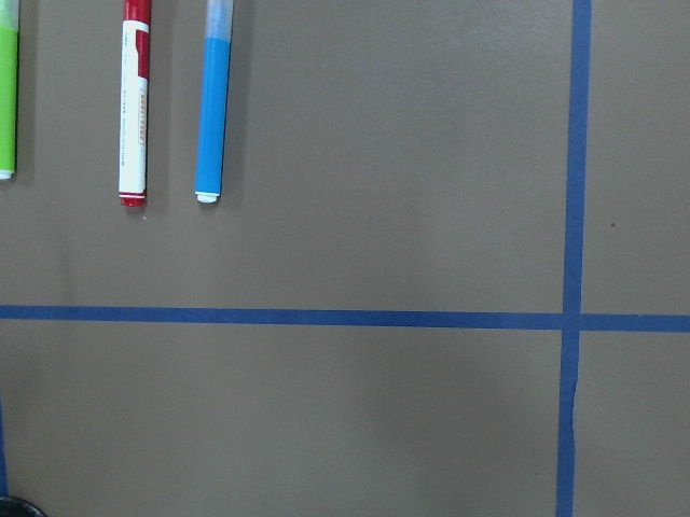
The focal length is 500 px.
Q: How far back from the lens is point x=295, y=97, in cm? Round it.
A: 31 cm.
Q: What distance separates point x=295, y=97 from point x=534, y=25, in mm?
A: 144 mm.
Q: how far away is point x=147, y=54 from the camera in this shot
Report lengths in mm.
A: 312 mm.
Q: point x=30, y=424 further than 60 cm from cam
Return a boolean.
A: False
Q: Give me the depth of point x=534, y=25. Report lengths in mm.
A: 282 mm.
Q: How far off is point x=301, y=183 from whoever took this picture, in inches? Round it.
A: 12 in.
